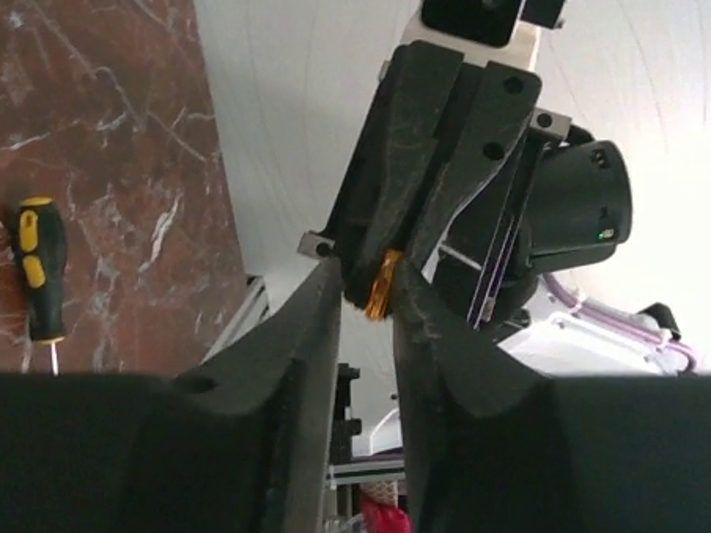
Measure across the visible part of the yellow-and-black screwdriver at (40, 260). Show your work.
True size ≈ 8.4 cm
Edge pixels: (40, 197), (40, 343)
Size in the image = 343 - 197 = 146 px
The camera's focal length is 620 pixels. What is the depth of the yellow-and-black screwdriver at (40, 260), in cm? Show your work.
Distance from the camera = focal length × true size / size in the image = 620 × 8.4 / 146 = 35.7 cm
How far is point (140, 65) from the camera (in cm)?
54.9
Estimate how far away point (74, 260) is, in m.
0.409
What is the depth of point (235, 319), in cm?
71.1
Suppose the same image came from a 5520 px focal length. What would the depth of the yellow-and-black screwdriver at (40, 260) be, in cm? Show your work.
Distance from the camera = focal length × true size / size in the image = 5520 × 8.4 / 146 = 317.6 cm
